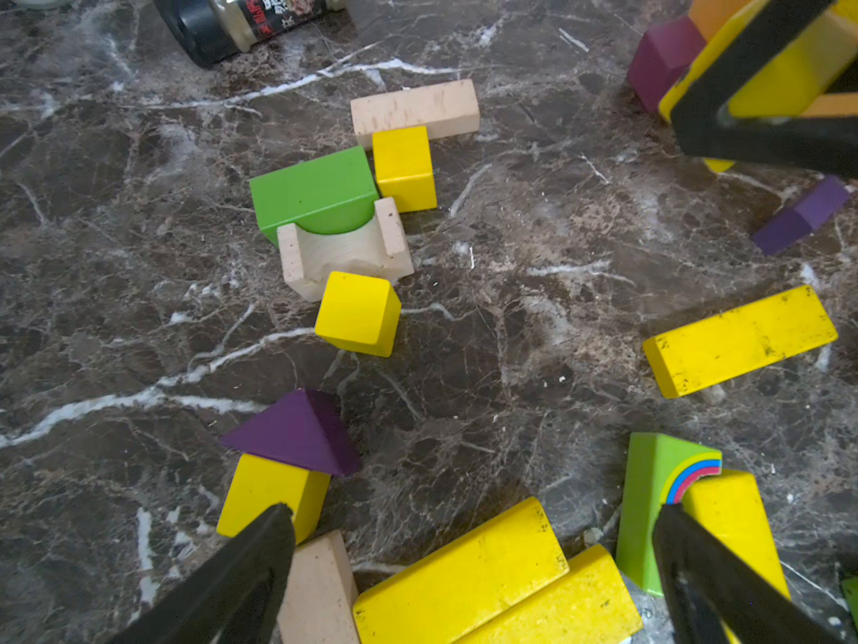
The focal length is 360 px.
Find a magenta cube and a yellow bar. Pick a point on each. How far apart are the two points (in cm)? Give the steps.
Magenta cube: pixel (671, 45), depth ≈ 20.8 cm
Yellow bar: pixel (771, 329), depth ≈ 18.3 cm
Difference in the image plane ≈ 15.7 cm
Depth difference = 20.8 - 18.3 = 2.5 cm
Straight-line distance = √(difference in the image plane² + depth difference²) = √(15.7² + 2.5²) = 15.9 cm
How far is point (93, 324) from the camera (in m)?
0.20
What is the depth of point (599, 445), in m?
0.18
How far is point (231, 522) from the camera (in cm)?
14.6
